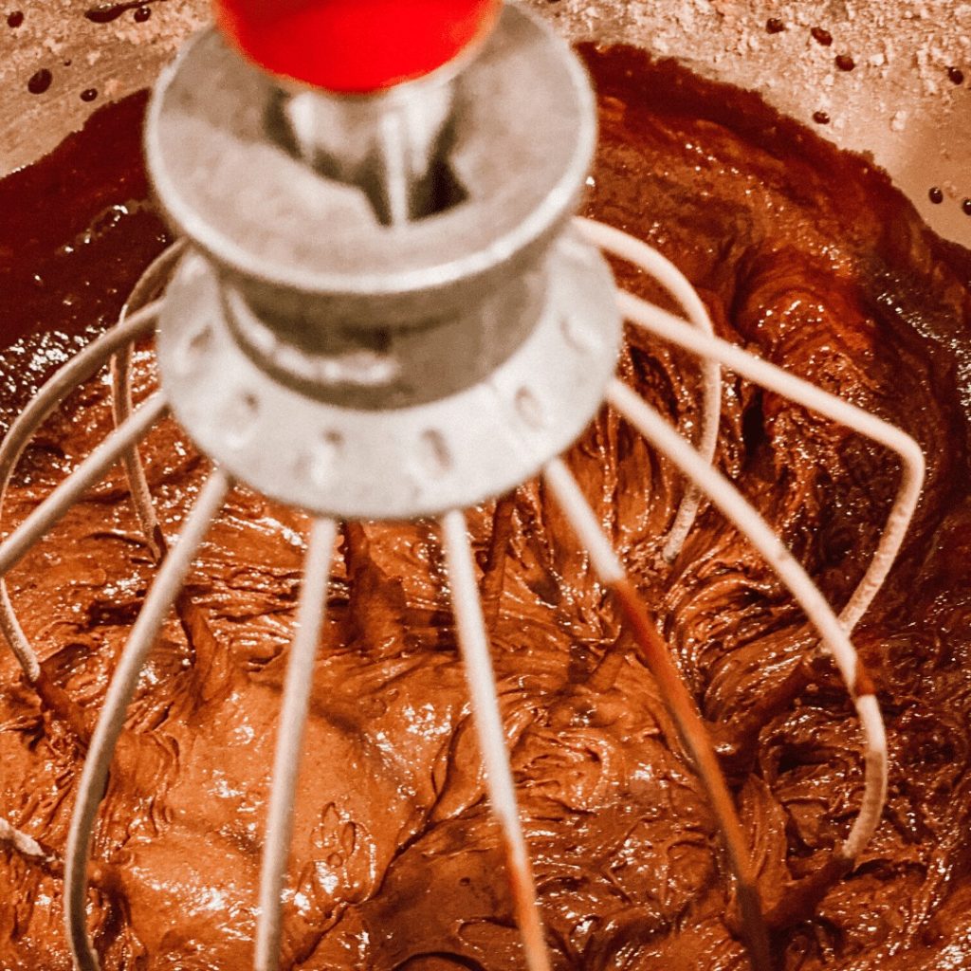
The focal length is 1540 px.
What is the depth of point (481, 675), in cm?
15.1
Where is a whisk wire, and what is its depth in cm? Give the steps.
Position in the image: (794, 582)
Opposite edges: (618, 380), (879, 819)
Size in pixels = √((879 − 618)² + (819 − 380)²) = 511 px
Actual size ≈ 5.7 cm
Distance from the camera = focal length × actual size / size in pixels = 1540 × 5.7 / 511 = 17.2 cm
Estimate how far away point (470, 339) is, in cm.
14.0
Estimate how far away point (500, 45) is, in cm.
14.1
